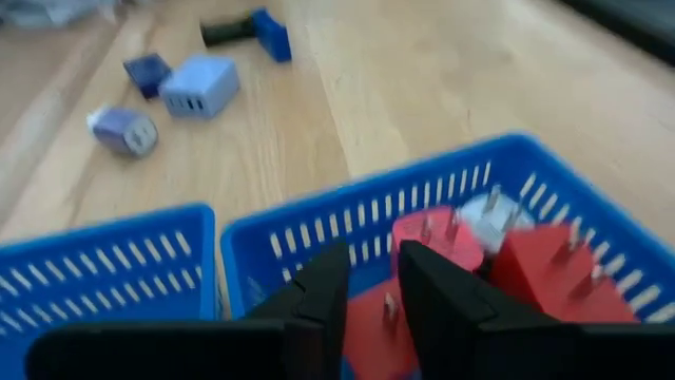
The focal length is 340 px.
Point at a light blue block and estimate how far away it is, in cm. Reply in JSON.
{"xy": [200, 88], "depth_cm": 27.7}
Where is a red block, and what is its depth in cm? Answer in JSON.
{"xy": [542, 269], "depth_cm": 11.9}
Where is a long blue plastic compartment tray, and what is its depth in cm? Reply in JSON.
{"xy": [264, 265], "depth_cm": 15.3}
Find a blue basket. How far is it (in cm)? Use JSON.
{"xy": [120, 269], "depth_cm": 16.7}
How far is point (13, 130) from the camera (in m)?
0.30
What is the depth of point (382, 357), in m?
0.11
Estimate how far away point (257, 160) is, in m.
0.25
